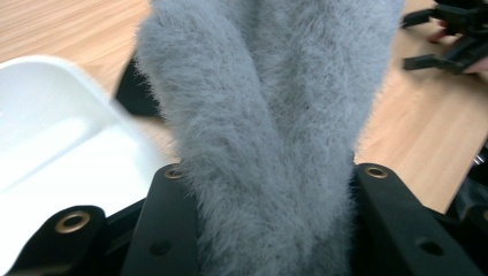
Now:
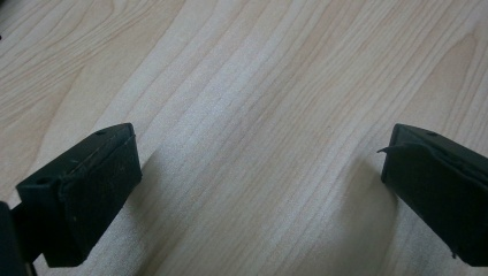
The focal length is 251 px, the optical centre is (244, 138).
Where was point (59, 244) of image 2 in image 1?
on the gripper
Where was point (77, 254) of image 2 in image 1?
on the gripper
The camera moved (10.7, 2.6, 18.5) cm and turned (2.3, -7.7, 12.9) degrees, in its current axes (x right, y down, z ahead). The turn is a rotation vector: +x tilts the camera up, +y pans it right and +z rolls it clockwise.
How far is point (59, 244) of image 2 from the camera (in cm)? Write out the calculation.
Same point in image 1: it moves with the camera, so can't triangulate
Estimated depth ≈ 5.5 cm
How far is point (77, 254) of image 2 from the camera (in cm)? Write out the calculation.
Same point in image 1: it moves with the camera, so can't triangulate
Estimated depth ≈ 5.6 cm
